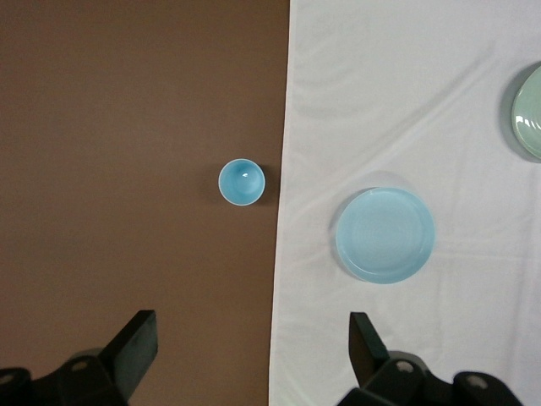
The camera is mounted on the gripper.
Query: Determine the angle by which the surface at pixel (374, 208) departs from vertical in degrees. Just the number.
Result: 89
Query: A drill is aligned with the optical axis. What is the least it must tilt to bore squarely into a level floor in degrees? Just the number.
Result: 6
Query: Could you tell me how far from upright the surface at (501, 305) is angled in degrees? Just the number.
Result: 90
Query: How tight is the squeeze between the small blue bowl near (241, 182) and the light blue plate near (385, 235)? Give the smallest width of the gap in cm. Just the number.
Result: 15
